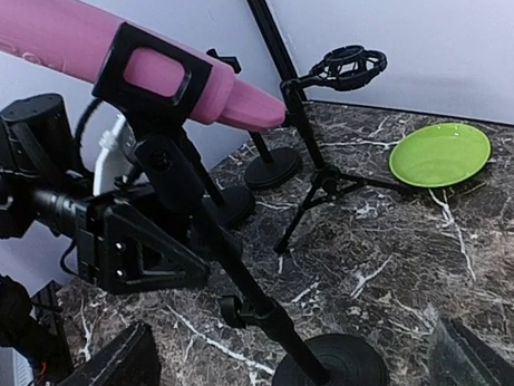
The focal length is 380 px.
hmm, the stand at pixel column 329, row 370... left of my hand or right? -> right
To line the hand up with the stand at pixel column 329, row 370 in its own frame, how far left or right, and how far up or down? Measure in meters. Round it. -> 0.03 to the right, 0.23 down
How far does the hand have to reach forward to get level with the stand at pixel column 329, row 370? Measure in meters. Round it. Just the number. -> 0.13
